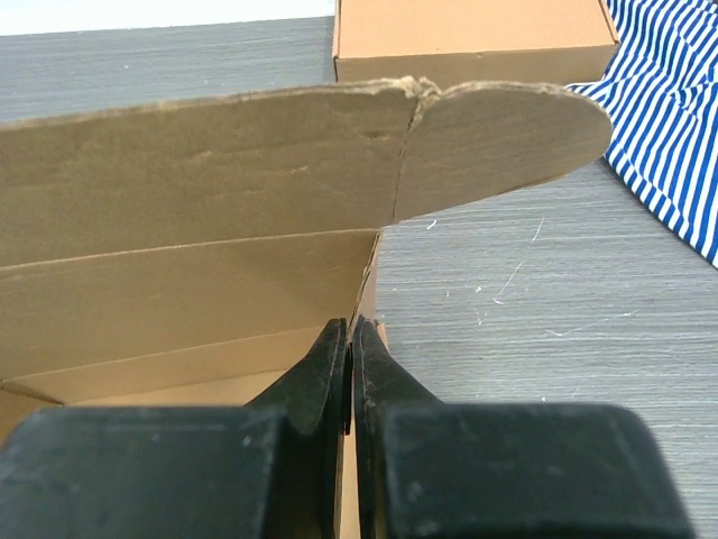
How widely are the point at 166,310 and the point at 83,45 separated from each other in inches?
21.04

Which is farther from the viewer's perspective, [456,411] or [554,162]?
[554,162]

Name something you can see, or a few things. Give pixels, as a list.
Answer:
- lid [202, 156]

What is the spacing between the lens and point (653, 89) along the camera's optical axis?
424 millimetres

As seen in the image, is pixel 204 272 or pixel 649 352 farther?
pixel 649 352

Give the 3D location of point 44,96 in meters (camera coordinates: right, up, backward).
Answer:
(-0.361, 0.209, -0.509)

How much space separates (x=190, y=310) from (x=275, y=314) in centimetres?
3.8

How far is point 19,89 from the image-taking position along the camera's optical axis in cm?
51.8

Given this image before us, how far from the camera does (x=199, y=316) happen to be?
199mm

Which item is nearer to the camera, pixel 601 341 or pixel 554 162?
pixel 554 162

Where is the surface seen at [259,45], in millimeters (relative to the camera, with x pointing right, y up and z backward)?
(-111, 273, -521)

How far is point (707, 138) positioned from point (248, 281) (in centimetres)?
44.4

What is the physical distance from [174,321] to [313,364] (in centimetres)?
12.3

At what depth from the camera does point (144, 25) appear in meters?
0.558

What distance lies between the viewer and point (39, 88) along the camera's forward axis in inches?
20.32

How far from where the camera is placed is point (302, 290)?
7.21 inches

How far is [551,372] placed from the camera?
0.327 metres

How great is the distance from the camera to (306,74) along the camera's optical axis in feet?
1.611
